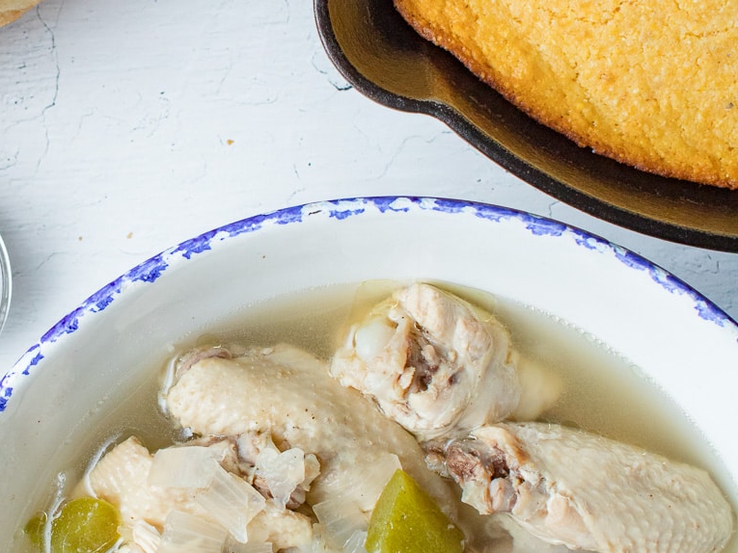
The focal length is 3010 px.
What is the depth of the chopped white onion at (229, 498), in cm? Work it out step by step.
Edge pixels: (196, 491), (248, 525)
Physical size ≈ 1.7 cm
Apparent size = sqrt((248 - 196)^2 + (525 - 491)^2) = 62 px
Depth = focal length * physical size / apparent size = 3010 * 1.7 / 62 = 82.5 cm
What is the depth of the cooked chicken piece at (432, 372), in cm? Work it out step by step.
Edge pixels: (380, 303), (537, 416)
Physical size ≈ 5.4 cm
Apparent size = sqrt((537 - 380)^2 + (416 - 303)^2) = 193 px
Depth = focal length * physical size / apparent size = 3010 * 5.4 / 193 = 84.2 cm
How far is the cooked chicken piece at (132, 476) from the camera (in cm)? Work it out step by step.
Edge pixels: (83, 478), (206, 487)
Physical size ≈ 3.5 cm
Apparent size = sqrt((206 - 83)^2 + (487 - 478)^2) = 123 px
Depth = focal length * physical size / apparent size = 3010 * 3.5 / 123 = 85.7 cm
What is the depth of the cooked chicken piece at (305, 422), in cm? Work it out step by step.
Edge pixels: (182, 368), (456, 518)
Physical size ≈ 8.7 cm
Apparent size = sqrt((456 - 182)^2 + (518 - 368)^2) = 312 px
Depth = focal length * physical size / apparent size = 3010 * 8.7 / 312 = 83.9 cm
